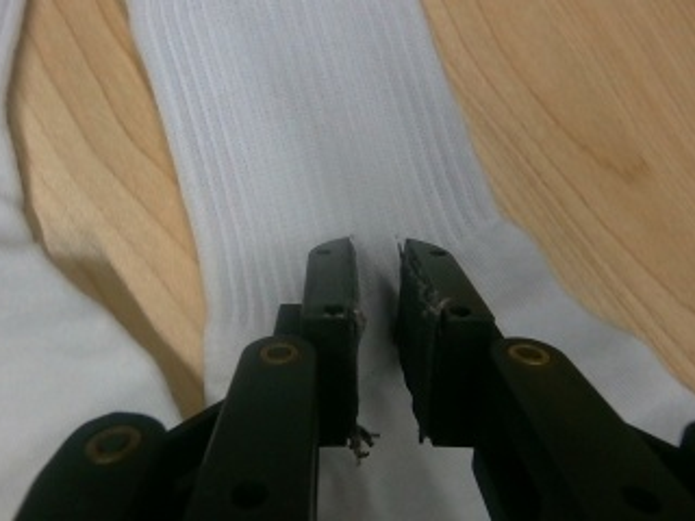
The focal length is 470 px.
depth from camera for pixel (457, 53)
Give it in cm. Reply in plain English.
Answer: Estimated at 12.5 cm.
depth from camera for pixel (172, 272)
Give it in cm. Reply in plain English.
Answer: Estimated at 11.0 cm.
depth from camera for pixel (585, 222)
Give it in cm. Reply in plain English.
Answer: Estimated at 12.4 cm.
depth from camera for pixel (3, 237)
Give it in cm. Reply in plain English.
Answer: Estimated at 10.4 cm.
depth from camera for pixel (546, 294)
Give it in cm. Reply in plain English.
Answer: Estimated at 12.0 cm.
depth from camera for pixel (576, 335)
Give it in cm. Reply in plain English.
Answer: Estimated at 12.0 cm.
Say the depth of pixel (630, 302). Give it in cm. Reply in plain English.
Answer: Looks like 12.2 cm.
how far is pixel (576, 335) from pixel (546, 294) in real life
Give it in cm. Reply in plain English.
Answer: Just about 1.3 cm.
